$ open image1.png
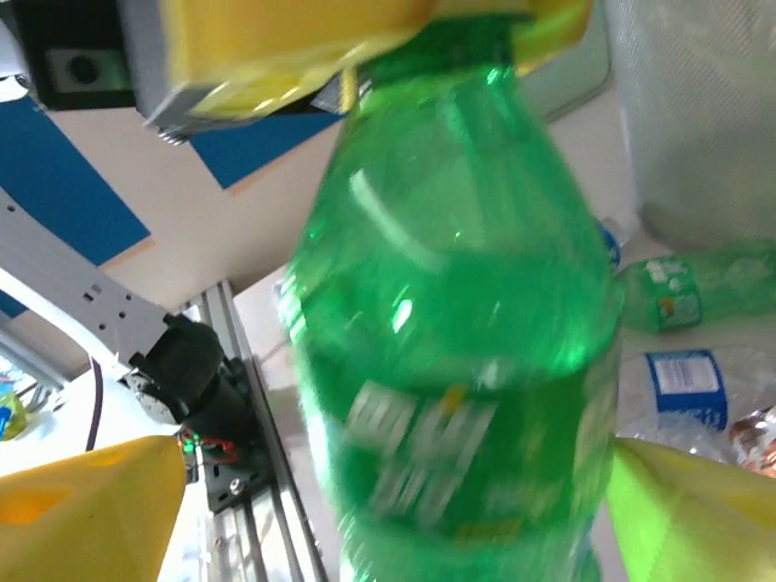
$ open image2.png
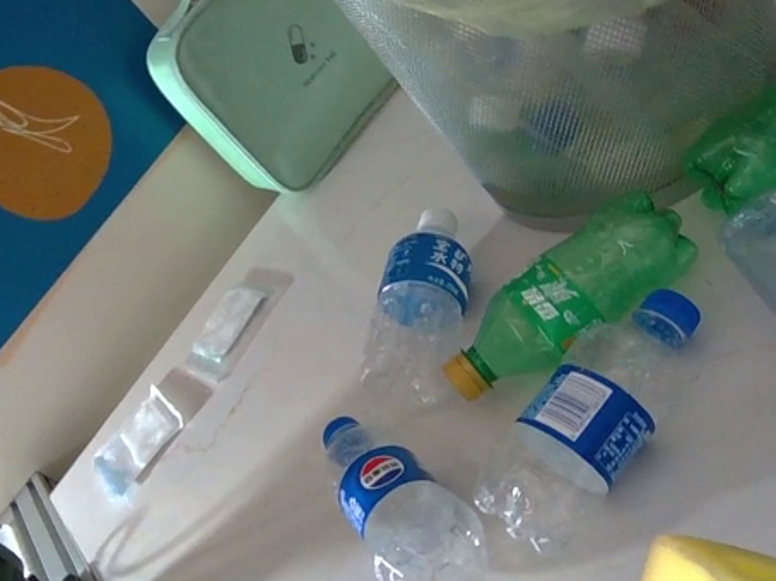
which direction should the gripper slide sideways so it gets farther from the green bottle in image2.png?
Left.
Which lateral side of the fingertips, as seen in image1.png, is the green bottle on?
Right.
